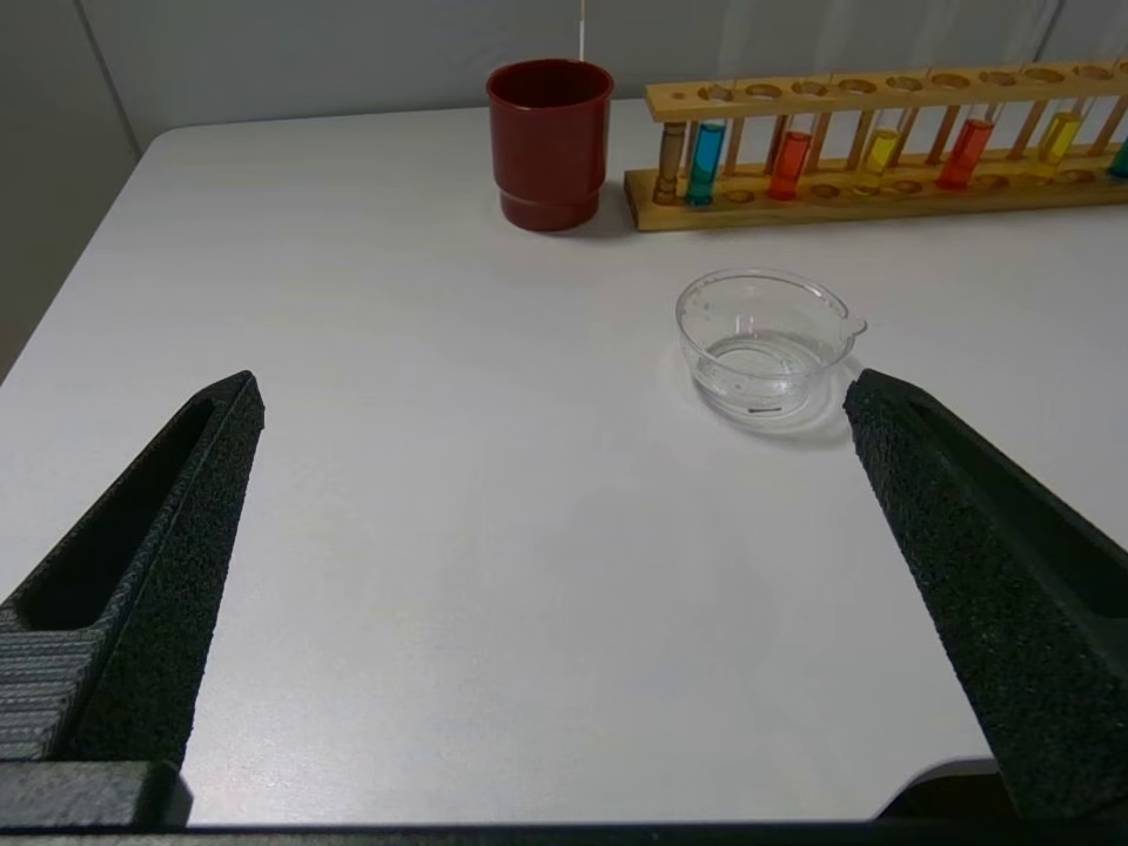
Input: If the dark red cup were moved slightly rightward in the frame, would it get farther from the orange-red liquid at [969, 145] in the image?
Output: no
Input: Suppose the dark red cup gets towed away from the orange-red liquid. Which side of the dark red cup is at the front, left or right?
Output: left
